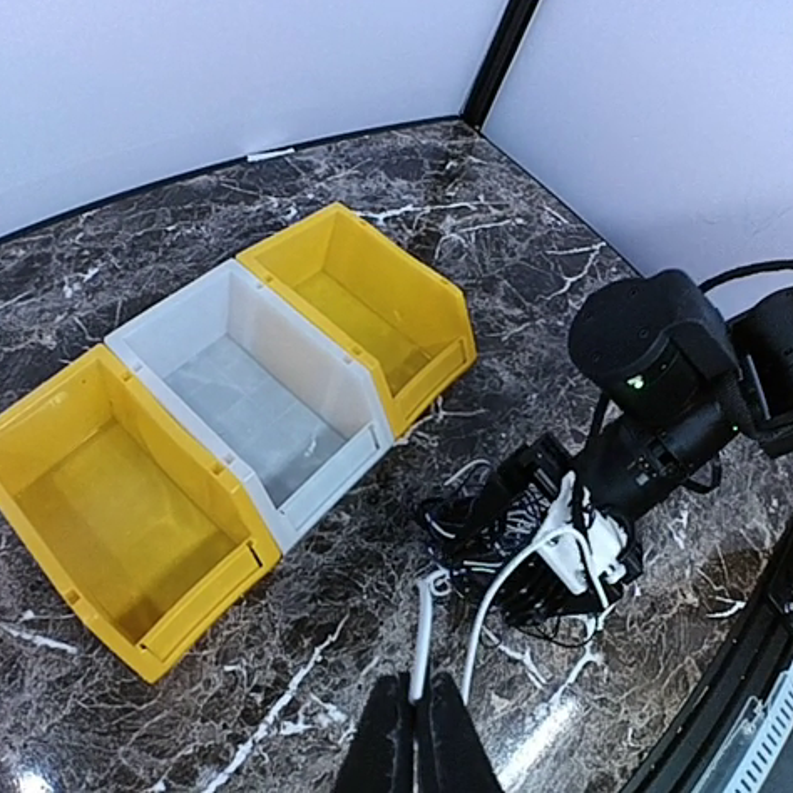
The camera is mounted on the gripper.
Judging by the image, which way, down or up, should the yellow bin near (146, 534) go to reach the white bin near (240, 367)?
up
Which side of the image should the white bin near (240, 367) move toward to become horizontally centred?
right
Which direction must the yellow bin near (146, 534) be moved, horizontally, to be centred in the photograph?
right
